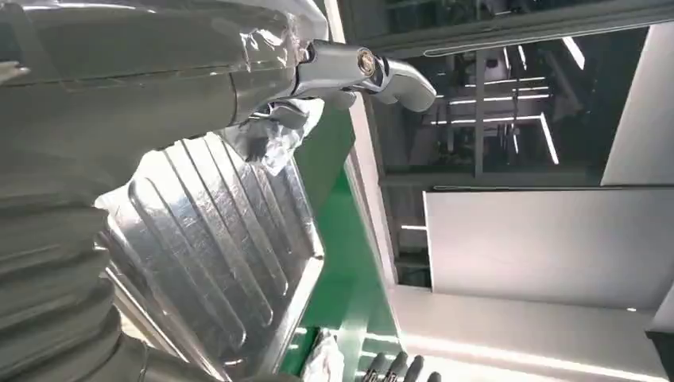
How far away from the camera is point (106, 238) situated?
0.20 m

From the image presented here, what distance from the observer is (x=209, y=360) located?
277mm

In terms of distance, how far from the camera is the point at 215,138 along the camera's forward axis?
0.972ft
